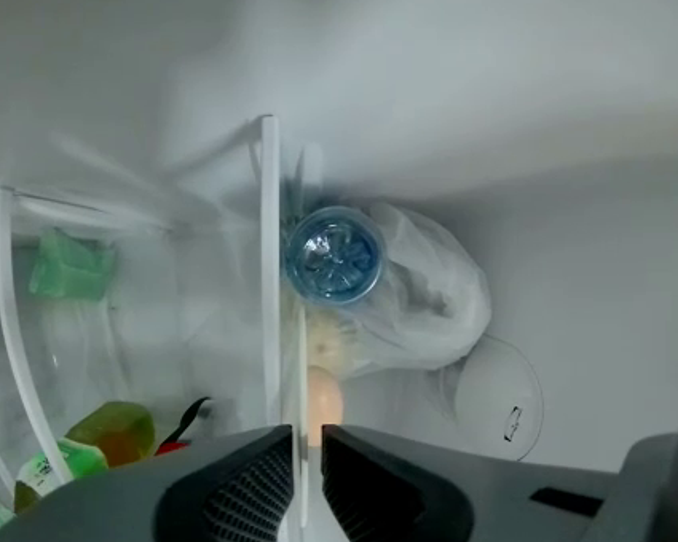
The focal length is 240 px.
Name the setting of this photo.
Apparently inside a refrigerator
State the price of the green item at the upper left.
Can't tell from the photo
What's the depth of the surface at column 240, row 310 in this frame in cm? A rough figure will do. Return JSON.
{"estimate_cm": 37}
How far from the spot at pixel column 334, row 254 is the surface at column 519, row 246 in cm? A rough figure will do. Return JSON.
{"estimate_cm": 16}
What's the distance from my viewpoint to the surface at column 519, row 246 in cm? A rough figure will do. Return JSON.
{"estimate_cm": 19}
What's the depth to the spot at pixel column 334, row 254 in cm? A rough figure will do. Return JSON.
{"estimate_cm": 16}
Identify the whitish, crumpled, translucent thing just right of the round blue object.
It looks like a plastic bag.
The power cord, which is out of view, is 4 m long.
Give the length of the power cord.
The power cord is 4 m long.
